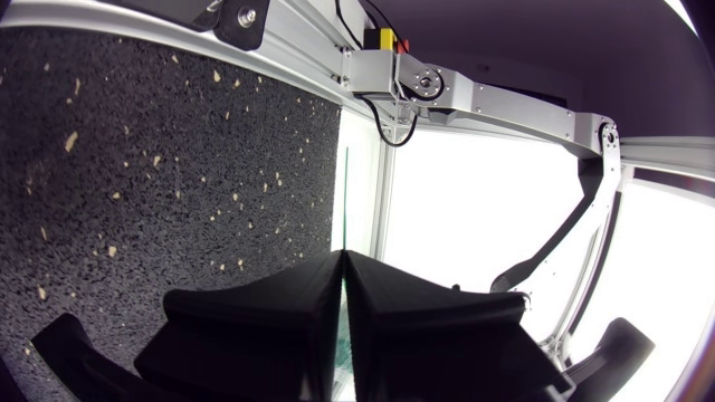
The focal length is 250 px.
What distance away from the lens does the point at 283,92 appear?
8.75 inches

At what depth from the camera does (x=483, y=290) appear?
684 mm

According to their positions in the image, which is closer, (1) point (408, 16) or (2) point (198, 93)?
(2) point (198, 93)

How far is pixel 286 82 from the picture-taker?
0.222 meters

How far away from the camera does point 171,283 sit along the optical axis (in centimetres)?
12.7

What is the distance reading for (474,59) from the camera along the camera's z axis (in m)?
2.274

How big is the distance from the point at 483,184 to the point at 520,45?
2074mm

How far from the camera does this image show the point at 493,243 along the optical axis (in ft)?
2.175

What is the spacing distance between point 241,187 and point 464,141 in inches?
25.11

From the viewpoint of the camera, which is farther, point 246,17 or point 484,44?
point 484,44

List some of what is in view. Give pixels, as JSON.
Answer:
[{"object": "thin green strip", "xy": [344, 201]}]

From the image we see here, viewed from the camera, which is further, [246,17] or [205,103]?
[205,103]

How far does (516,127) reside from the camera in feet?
0.862

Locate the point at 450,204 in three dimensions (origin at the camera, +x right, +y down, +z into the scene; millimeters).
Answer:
(301, 48, 694)

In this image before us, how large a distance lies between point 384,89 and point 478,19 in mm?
2023

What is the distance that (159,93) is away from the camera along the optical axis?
0.349 feet

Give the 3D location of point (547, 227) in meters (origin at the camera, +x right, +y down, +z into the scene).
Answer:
(0.616, 0.119, 0.594)
